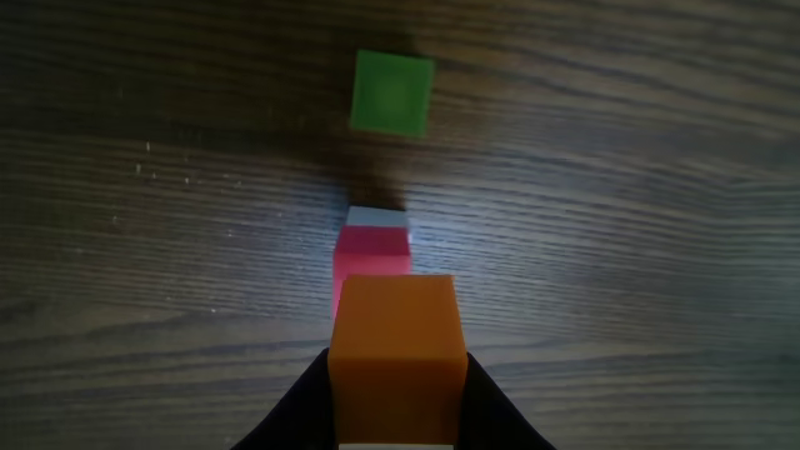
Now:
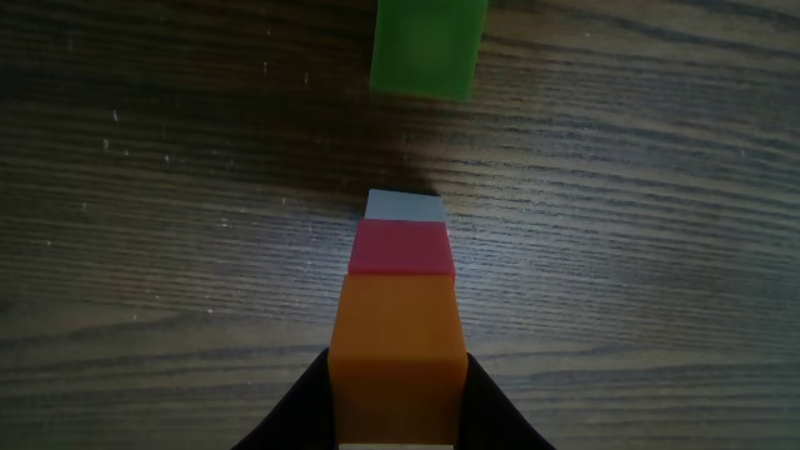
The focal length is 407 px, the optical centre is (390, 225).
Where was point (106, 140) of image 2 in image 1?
[139, 165]
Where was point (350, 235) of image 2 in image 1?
[334, 244]
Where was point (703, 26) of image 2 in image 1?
[595, 85]
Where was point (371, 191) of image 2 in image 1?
[351, 208]
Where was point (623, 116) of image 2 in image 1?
[544, 150]
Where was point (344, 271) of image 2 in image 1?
[329, 275]
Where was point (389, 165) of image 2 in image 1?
[365, 187]
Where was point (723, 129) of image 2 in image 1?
[619, 160]
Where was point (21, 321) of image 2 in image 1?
[46, 322]
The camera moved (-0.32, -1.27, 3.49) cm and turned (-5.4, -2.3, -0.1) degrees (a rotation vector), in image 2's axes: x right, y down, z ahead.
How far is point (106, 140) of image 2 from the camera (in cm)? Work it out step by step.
In image 1: (139, 165)
Lens distortion: small
Corrected for the turn = (139, 165) rotated by (5.4, 2.3, 0.1) degrees = (157, 127)
Disparity in x = 157 − 106 = 51 px
Pixels from centre = 157 − 390 = -233 px
Depth = (focal length × move right − pixels from centre × move ahead) ÷ disparity = (407 × (-0.32) − (-233) × 3.49) ÷ 51 = (-130.24 − (-813.17)) ÷ 51 = 682.93 ÷ 51 = 13.4 cm
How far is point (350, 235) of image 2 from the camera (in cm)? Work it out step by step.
In image 1: (334, 244)
Lens distortion: small
Corrected for the turn = (334, 244) rotated by (5.4, 2.3, 0.1) degrees = (351, 206)
Disparity in y = 206 − 235 = -29 px
Pixels from centre = 206 − 225 = -19 px
Depth = (focal length × move down − pixels from centre × move ahead) ÷ disparity = (407 × (-1.27) − (-19) × 3.49) ÷ (-29) = (-516.89 − (-66.31)) ÷ (-29) = -450.58 ÷ (-29) = 15.5 cm
